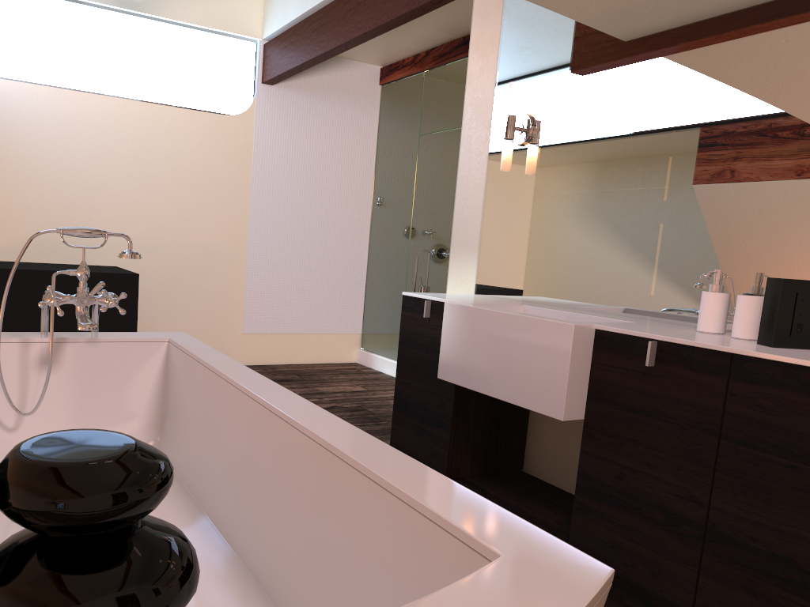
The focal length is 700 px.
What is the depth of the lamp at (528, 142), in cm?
269.8
